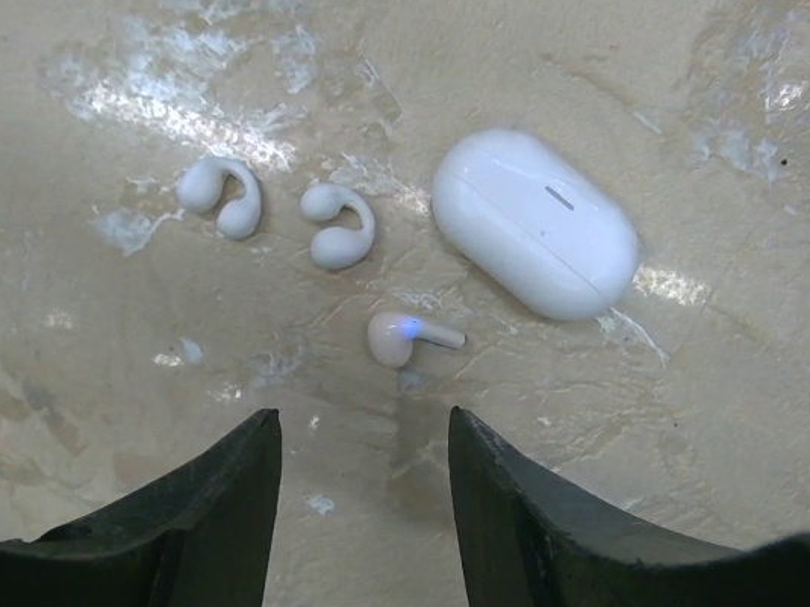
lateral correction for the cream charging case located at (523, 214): 4.6 cm right.
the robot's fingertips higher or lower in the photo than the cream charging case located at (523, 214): Lower.
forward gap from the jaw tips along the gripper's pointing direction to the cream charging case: 5.7 cm.
